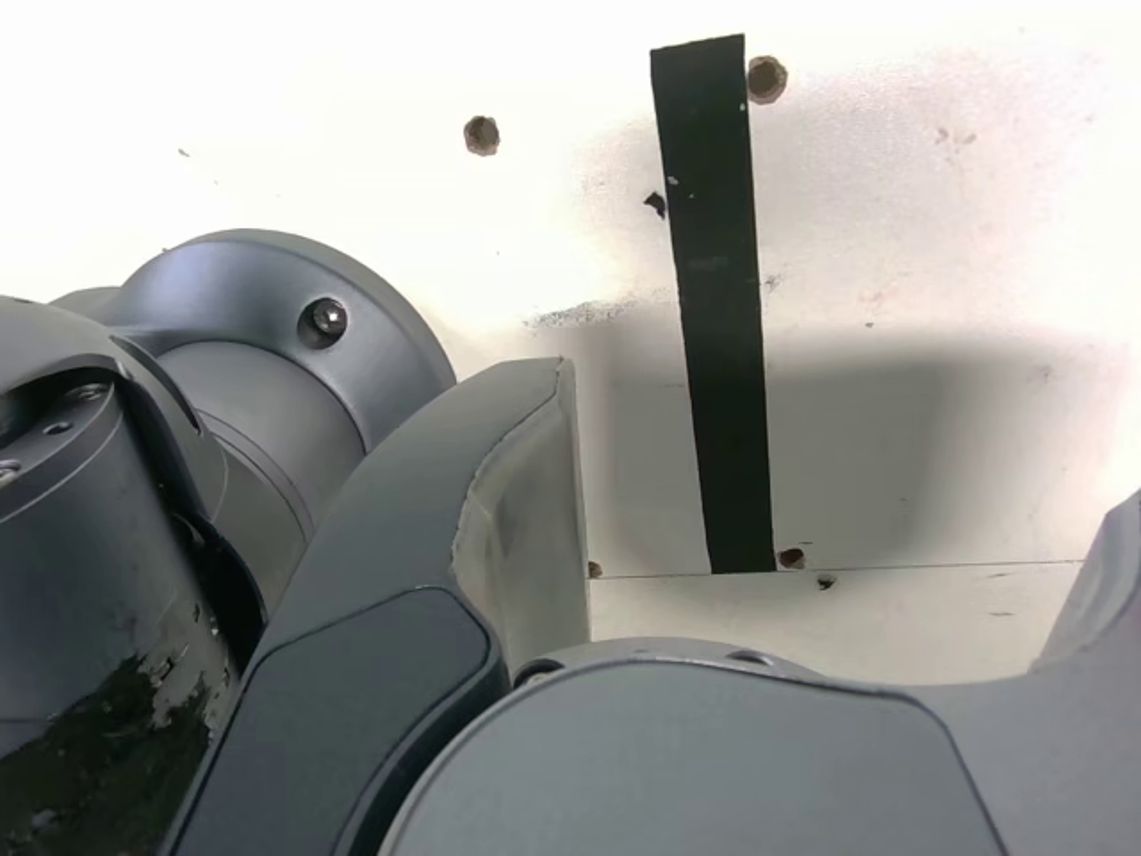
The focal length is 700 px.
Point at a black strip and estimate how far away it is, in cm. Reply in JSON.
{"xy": [699, 79], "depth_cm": 15.1}
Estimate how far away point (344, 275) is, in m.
0.177
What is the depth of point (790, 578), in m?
0.219
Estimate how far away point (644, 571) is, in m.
0.226
